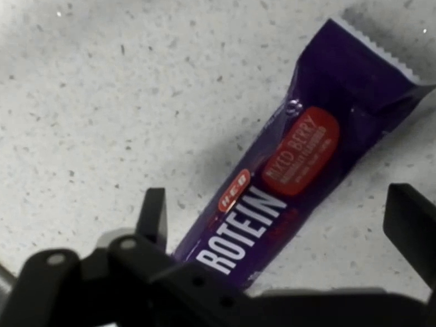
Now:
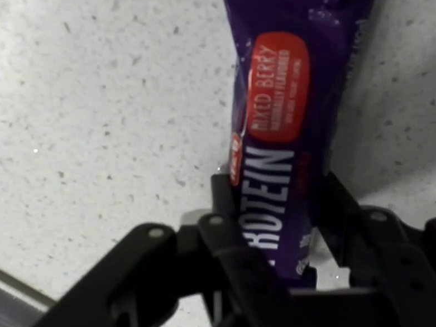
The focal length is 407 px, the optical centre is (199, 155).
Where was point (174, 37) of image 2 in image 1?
[216, 83]
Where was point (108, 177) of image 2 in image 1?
[116, 186]
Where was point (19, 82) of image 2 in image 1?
[60, 83]
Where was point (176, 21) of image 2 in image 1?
[222, 71]
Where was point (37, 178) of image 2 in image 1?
[47, 172]
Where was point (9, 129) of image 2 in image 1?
[35, 122]
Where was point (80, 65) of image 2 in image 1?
[123, 84]
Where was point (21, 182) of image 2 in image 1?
[30, 171]
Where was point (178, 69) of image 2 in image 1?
[211, 110]
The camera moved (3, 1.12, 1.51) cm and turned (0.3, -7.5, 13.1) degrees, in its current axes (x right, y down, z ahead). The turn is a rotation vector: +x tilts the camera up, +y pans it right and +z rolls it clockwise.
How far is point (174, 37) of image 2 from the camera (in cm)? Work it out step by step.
Match in image 1: (216, 83)
Lens distortion: small
Corrected for the turn = (216, 83) rotated by (-0.3, 7.5, -13.1) degrees = (253, 76)
Disparity in x = 253 - 174 = 79 px
Pixels from centre = 253 - 199 = 54 px
Depth = (focal length · move right - pixels from centre · move ahead) / disparity = (407 · 3 - 54 · 1.51) / 79 = (1221 - 81.54) / 79 = 1139.46 / 79 = 14.4 cm
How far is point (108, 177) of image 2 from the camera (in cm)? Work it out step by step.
Match in image 1: (116, 186)
Lens distortion: small
Corrected for the turn = (116, 186) rotated by (-0.3, 7.5, -13.1) degrees = (179, 199)
Disparity in x = 179 - 108 = 71 px
Pixels from centre = 179 - 199 = -20 px
Depth = (focal length · move right - pixels from centre · move ahead) / disparity = (407 · 3 - (-20) · 1.51) / 71 = (1221 - (-30.2)) / 71 = 1251.2 / 71 = 17.6 cm
